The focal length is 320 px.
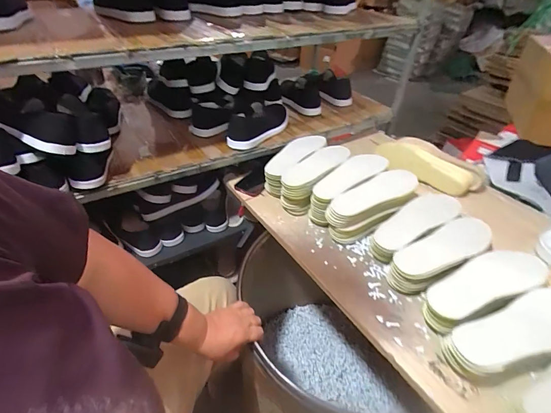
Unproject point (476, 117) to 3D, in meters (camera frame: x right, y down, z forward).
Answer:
(1.439, -0.640, 2.320)

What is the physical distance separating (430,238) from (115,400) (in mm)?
628

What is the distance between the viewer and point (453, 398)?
500mm

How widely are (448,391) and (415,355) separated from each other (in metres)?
0.064

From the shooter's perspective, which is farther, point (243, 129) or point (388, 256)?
point (243, 129)

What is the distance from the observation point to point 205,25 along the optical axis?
33.87 inches

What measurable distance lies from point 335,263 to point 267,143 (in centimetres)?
43.3

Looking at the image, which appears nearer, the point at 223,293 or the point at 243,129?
the point at 223,293

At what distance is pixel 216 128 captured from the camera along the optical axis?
95.9 cm

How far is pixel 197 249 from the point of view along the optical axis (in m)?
1.065

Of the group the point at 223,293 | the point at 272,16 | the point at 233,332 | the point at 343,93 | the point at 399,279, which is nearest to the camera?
the point at 233,332

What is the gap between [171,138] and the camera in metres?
1.006

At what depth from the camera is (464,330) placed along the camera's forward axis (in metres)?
0.507

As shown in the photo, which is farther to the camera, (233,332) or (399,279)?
(399,279)

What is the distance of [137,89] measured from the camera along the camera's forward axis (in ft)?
3.987

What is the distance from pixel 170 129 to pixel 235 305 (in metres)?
0.683

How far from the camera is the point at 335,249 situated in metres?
0.732

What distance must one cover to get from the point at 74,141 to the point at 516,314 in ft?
2.887

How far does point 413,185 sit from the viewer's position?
0.798 meters

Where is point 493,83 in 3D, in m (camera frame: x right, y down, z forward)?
(1.447, -0.815, 2.149)

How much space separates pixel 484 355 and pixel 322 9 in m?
1.019

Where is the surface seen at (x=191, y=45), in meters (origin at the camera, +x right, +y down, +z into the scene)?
(-0.179, -0.344, 0.682)

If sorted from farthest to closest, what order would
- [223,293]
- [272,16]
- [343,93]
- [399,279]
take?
1. [343,93]
2. [272,16]
3. [223,293]
4. [399,279]
